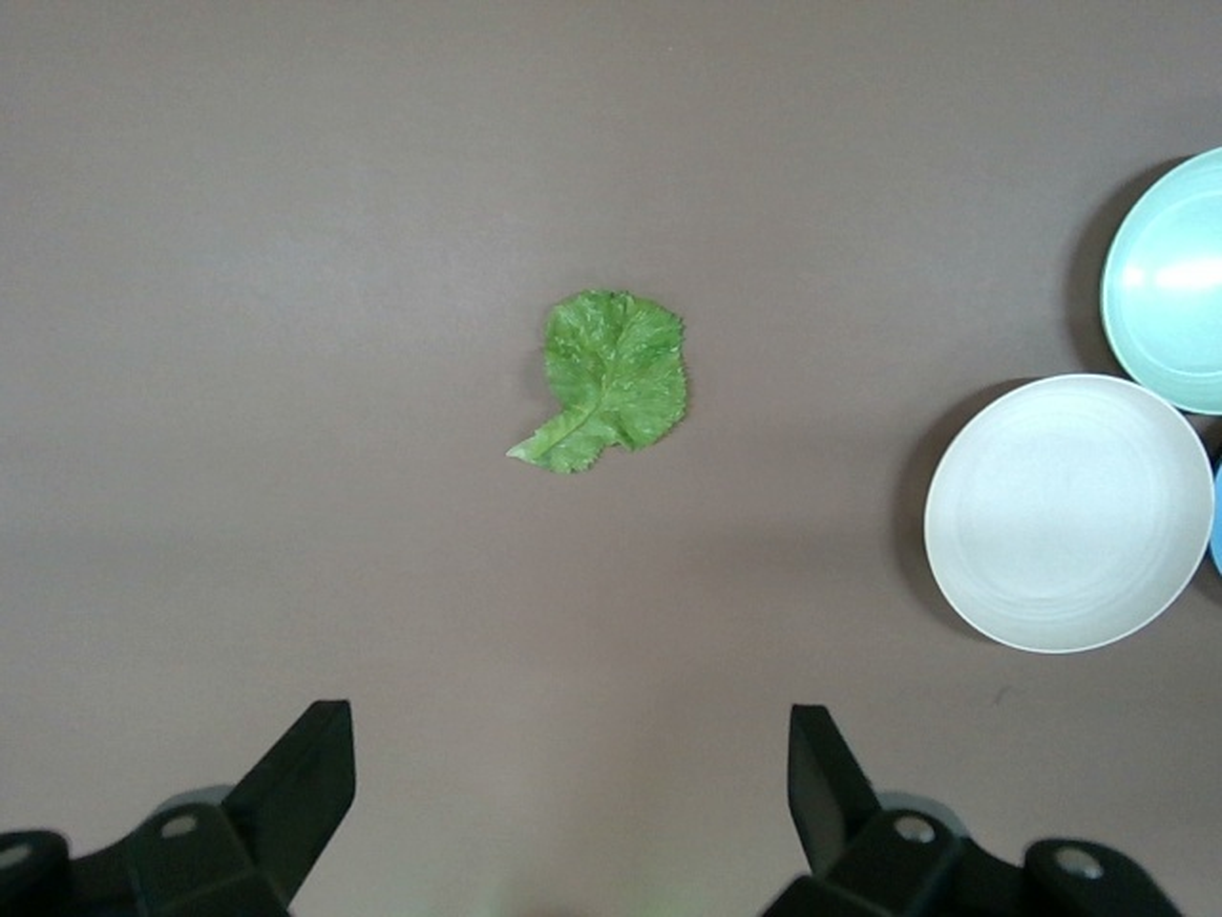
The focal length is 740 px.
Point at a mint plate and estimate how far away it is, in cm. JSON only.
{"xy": [1167, 281], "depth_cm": 56.3}
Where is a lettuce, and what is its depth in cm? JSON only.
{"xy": [621, 375], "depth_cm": 58.8}
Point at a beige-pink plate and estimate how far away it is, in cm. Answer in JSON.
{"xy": [1072, 514], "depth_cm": 59.2}
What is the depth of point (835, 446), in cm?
60.0
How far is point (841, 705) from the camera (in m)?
0.637
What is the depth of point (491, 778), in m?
0.655
